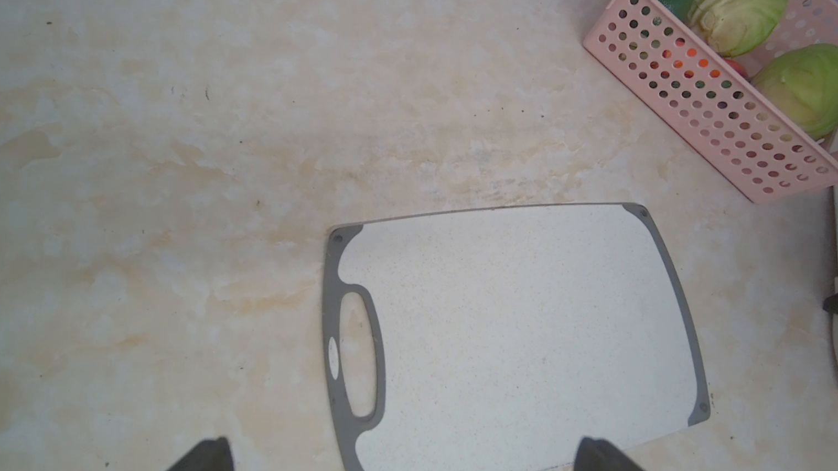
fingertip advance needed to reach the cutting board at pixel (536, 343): 7.0 inches
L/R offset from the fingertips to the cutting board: Right: 5.0 inches
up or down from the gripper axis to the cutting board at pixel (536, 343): Down
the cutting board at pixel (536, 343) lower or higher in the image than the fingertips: Higher
